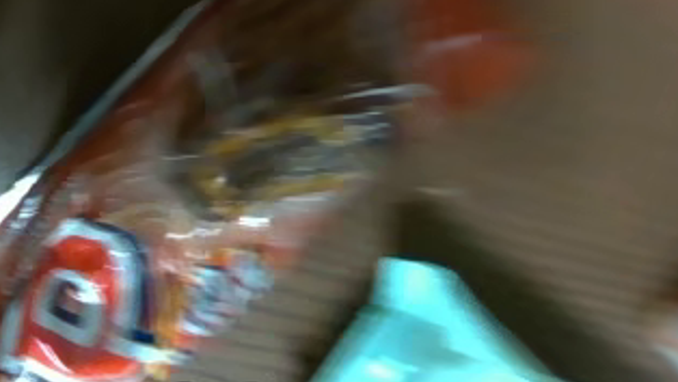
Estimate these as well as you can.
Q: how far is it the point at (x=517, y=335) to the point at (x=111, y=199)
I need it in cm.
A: about 10.3cm
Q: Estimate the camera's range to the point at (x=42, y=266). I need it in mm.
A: about 106mm
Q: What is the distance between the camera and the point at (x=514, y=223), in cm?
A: about 16.0cm
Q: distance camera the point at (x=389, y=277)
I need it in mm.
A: about 149mm
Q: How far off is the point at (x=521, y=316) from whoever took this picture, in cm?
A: about 16.9cm
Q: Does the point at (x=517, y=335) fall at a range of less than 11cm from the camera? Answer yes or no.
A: no
